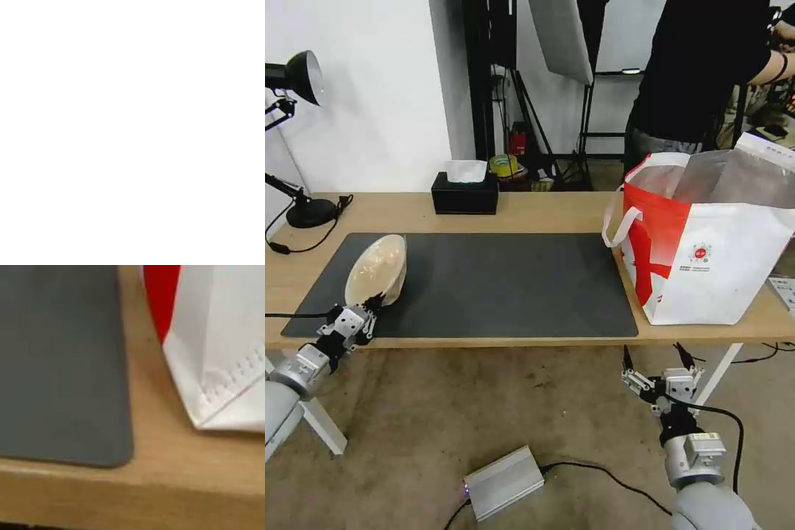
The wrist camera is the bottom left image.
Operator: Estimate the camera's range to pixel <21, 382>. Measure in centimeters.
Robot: That's 25.0 cm.
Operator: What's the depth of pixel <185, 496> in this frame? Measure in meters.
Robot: Roughly 0.190 m from the viewpoint.
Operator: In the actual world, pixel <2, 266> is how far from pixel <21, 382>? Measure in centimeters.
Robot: Around 20.6 cm, point to point.
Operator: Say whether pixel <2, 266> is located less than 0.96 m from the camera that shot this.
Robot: yep
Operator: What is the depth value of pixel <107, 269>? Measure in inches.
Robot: Pixel <107, 269> sits about 18.2 in away.
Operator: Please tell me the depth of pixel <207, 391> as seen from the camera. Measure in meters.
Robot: It's 0.218 m away.
